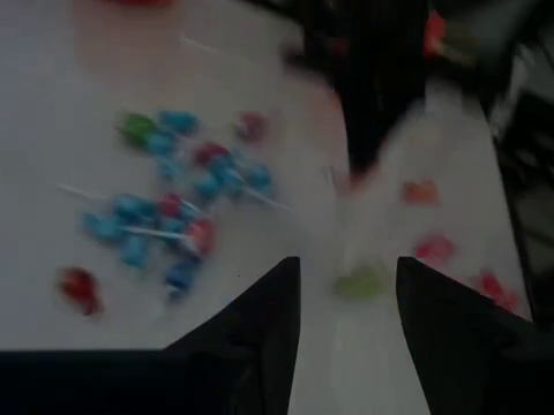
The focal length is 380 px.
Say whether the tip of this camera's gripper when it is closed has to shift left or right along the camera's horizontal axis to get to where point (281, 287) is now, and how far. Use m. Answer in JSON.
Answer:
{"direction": "left", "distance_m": 0.021}

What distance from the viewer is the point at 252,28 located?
0.58m

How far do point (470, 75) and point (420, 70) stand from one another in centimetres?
47.9

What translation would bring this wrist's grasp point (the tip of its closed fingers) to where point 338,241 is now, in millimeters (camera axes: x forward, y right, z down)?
(254, 39, 13)

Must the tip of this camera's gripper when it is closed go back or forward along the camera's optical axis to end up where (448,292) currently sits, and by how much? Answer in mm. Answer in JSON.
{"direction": "back", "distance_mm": 30}

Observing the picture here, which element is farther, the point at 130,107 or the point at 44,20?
the point at 44,20

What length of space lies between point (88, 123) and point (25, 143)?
0.179 feet

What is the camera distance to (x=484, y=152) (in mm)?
523

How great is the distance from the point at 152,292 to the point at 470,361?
0.26m

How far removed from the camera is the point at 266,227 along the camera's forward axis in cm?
35.2

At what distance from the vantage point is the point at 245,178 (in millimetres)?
380

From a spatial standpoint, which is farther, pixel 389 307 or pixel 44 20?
pixel 44 20

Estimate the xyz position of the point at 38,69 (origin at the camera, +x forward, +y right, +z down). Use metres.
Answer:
(0.411, -0.244, -0.142)

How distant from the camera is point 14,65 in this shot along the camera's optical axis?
1.334 ft

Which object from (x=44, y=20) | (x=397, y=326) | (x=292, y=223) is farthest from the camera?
(x=44, y=20)

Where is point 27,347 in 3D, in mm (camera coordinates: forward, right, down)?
(251, -157, 89)

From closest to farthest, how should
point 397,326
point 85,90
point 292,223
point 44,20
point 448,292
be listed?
1. point 448,292
2. point 397,326
3. point 292,223
4. point 85,90
5. point 44,20

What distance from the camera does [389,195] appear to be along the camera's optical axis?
42.0 centimetres

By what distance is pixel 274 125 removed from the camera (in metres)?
0.45

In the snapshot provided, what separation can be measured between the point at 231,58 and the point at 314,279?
0.34 metres

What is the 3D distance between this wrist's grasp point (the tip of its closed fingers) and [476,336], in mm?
49

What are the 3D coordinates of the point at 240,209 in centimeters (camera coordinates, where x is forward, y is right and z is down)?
(35.9, -3.3, 0.2)

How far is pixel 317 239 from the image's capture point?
357 mm

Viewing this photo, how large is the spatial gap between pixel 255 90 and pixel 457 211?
29.3 cm

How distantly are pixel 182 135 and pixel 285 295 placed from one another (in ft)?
1.14

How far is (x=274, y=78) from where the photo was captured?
51.0 cm
